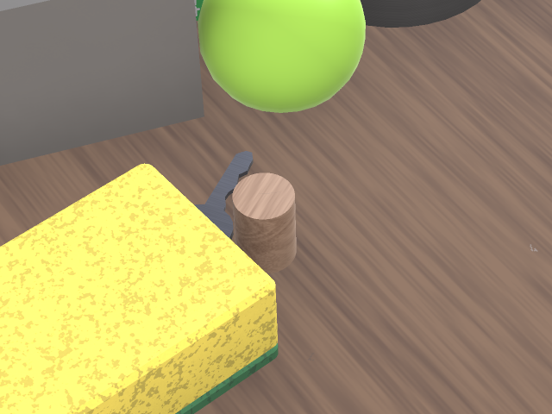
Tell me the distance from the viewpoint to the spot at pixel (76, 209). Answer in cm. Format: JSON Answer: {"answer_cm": 53.7}
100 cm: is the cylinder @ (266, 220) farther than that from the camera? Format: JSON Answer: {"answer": false}
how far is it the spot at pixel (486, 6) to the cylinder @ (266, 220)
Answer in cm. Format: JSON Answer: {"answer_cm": 17.0}
